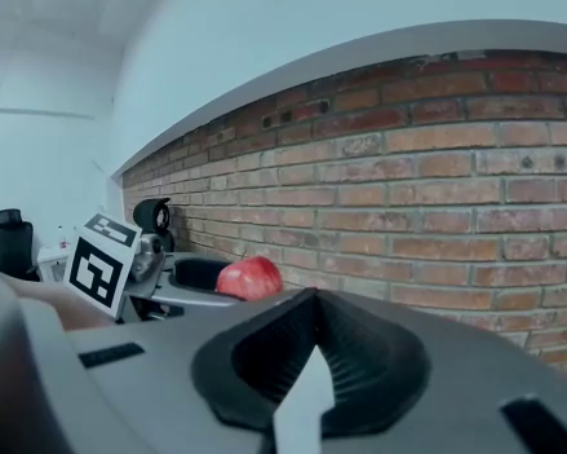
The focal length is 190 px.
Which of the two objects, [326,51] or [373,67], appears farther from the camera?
[373,67]

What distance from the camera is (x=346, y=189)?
41.9cm

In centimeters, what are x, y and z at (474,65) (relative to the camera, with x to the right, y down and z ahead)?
(36.1, -31.3, 18.3)

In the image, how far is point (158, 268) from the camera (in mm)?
217

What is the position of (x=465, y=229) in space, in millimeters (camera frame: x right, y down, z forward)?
(344, 18, 275)

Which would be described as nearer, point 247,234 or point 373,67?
point 373,67

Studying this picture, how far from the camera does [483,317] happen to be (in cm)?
26.8

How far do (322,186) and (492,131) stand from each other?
1.287ft

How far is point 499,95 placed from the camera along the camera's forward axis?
172 mm

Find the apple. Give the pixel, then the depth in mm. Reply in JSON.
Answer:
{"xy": [251, 280], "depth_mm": 209}

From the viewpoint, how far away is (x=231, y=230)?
0.70 m

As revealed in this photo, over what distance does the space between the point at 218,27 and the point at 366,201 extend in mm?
668

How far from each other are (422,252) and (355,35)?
17.12 inches

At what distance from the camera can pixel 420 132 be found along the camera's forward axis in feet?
0.96

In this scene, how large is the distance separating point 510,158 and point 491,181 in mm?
62

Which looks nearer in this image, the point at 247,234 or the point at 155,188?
the point at 247,234

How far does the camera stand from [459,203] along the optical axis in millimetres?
275

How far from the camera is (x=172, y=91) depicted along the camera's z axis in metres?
0.62
